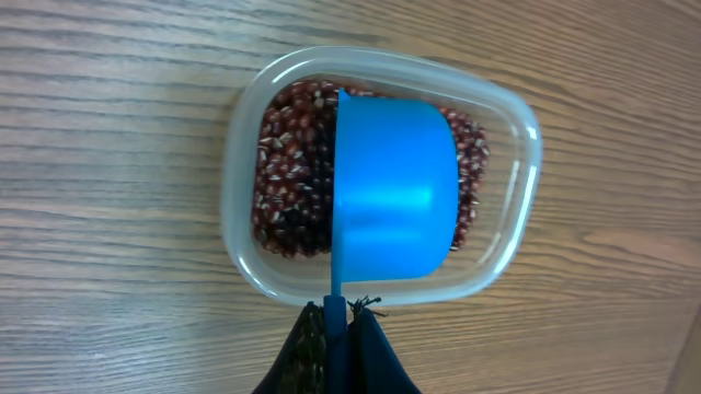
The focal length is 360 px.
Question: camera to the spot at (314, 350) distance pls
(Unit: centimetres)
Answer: 6.7 centimetres from the camera.

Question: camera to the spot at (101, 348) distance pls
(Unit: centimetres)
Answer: 20.8 centimetres from the camera.

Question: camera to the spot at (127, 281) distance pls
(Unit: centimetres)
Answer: 20.3 centimetres from the camera.

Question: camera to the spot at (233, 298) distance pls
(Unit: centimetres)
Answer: 22.9 centimetres from the camera.

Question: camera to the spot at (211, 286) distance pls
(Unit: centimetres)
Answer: 22.1 centimetres from the camera.

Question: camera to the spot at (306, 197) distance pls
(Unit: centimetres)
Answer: 17.8 centimetres from the camera.

